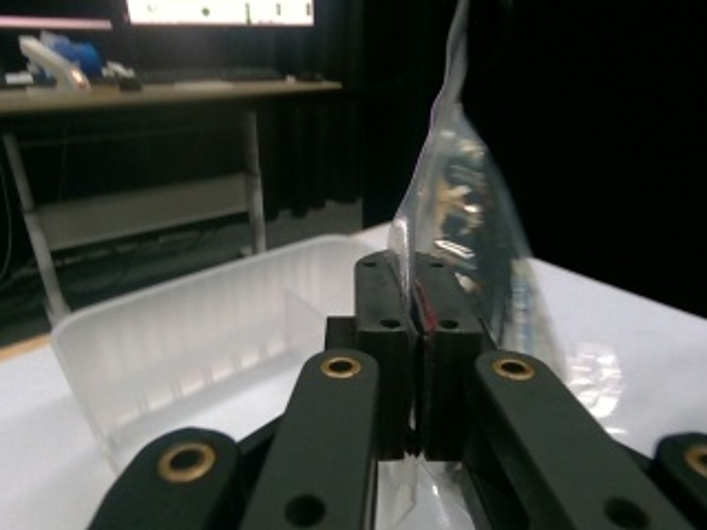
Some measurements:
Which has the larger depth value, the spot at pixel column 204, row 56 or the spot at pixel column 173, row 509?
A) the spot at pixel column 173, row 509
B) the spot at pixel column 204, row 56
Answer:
B) the spot at pixel column 204, row 56
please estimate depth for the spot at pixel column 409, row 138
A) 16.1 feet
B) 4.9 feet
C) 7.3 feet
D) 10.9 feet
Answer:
B) 4.9 feet
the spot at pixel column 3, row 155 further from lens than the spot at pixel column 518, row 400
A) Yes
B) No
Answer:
A) Yes
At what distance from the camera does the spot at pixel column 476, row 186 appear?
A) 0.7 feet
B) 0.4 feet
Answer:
B) 0.4 feet
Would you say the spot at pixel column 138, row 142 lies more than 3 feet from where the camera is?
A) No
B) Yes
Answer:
B) Yes
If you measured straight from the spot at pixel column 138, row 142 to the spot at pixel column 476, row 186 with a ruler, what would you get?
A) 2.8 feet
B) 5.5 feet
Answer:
B) 5.5 feet
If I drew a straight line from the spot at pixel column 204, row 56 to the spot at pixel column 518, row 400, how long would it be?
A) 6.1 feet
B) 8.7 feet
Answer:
A) 6.1 feet
